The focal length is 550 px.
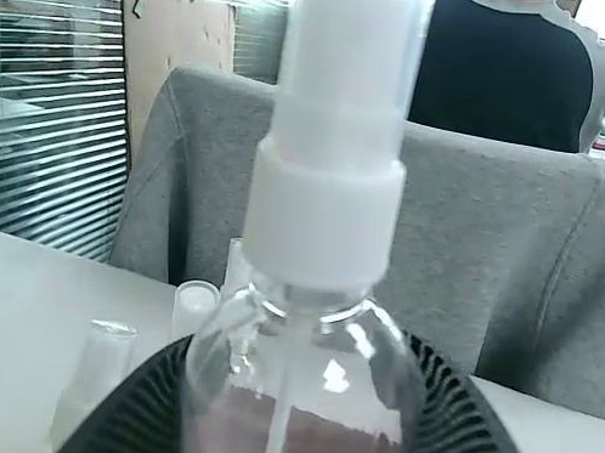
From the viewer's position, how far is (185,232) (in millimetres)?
576

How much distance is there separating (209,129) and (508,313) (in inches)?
12.35

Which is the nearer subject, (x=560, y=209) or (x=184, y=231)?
(x=560, y=209)

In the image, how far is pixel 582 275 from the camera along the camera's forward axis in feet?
1.44

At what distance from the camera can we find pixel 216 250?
55.0 centimetres

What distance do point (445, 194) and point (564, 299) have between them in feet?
0.44

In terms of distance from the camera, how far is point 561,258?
1.439ft

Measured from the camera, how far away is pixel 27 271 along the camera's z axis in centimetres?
54.9

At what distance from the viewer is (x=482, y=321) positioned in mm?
477

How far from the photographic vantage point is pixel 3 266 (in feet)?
1.80

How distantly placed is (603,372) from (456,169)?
218mm

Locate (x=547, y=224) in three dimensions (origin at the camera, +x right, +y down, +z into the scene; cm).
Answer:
(19.2, -0.2, 42.9)

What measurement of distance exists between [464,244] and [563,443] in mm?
174

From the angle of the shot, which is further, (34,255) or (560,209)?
(34,255)

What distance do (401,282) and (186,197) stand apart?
23.0 centimetres

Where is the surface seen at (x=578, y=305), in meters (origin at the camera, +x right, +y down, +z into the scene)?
(0.228, 0.065, 0.449)

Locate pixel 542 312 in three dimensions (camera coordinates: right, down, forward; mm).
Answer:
(205, 74, 464)

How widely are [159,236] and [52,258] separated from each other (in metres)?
0.11

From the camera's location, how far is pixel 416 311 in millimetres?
485

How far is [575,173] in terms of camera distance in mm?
412
